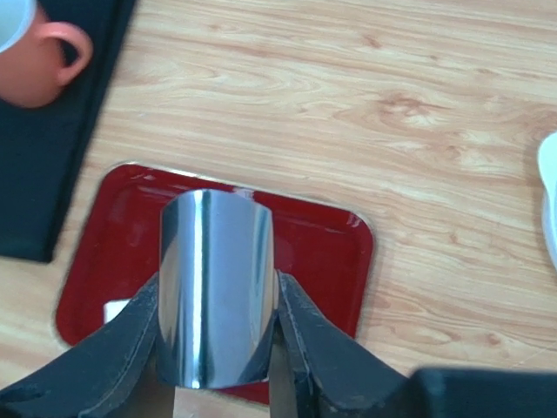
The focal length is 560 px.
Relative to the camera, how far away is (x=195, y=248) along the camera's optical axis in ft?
0.371

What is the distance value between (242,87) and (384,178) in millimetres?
153

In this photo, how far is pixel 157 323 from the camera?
10.7cm

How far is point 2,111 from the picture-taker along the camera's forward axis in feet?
1.669

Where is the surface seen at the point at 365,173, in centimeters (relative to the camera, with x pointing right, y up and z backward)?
(7.2, 3.0, -49.0)

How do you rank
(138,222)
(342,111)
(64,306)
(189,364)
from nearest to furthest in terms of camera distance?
(189,364)
(64,306)
(138,222)
(342,111)

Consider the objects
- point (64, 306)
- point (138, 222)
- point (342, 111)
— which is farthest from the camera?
point (342, 111)

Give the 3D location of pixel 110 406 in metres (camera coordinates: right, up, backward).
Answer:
(-0.020, -0.023, -0.064)

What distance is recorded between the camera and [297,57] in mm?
529

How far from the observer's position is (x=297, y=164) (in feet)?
1.622

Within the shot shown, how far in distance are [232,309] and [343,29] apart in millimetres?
471

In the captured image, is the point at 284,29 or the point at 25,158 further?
the point at 284,29

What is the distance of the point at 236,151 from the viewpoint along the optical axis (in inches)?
19.65

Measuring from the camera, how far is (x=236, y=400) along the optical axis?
431 millimetres

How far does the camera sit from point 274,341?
0.360 ft

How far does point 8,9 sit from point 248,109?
223 mm

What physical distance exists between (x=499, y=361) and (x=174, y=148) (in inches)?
12.47

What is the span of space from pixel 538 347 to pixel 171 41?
0.411 m

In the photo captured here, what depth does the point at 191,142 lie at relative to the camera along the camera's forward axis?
0.503m

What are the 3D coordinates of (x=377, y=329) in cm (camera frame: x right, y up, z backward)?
(7.6, -9.4, -44.8)

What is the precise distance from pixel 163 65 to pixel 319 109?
0.155m

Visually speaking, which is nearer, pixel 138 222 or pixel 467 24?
pixel 138 222

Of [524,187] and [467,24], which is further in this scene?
[467,24]
